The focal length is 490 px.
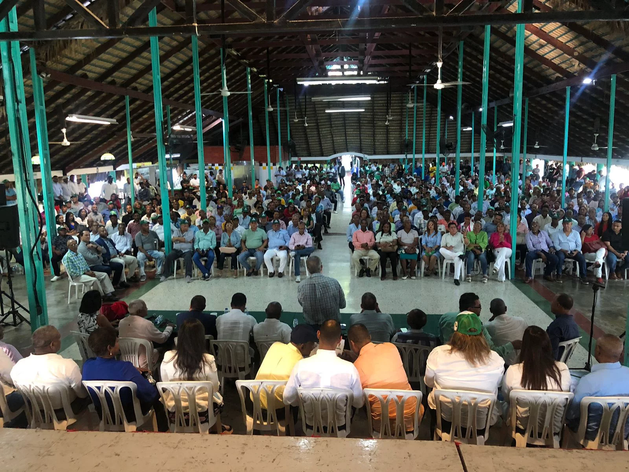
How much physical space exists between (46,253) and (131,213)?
1.78m

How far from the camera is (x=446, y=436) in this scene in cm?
284

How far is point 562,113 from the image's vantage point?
1549cm

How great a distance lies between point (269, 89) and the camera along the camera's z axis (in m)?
21.3

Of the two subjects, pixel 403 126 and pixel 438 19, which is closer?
pixel 438 19

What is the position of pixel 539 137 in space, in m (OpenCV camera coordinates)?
(9.06, -3.98, 19.67)

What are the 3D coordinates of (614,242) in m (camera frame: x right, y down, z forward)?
(4.45, 0.10, 7.25)

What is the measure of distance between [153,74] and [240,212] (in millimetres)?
3342

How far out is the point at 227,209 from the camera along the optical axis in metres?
10.3

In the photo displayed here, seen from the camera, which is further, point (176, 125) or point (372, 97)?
point (372, 97)

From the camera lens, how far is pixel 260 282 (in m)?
7.71

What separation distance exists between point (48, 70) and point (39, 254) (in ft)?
19.5

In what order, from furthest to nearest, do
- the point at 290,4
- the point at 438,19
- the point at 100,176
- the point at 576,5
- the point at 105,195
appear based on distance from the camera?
the point at 100,176 > the point at 105,195 > the point at 290,4 > the point at 576,5 > the point at 438,19

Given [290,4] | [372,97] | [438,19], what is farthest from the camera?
[372,97]

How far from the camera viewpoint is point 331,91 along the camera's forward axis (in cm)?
2269

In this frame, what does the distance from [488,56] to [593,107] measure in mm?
6077

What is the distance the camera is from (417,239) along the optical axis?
7812 mm

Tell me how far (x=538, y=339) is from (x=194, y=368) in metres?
2.05

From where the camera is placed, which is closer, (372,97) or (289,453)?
(289,453)

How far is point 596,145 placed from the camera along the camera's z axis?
1248cm

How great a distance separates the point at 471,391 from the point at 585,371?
1.39 metres

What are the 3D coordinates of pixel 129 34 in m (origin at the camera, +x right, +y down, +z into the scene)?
(-1.94, -2.11, 5.12)

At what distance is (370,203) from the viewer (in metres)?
11.3
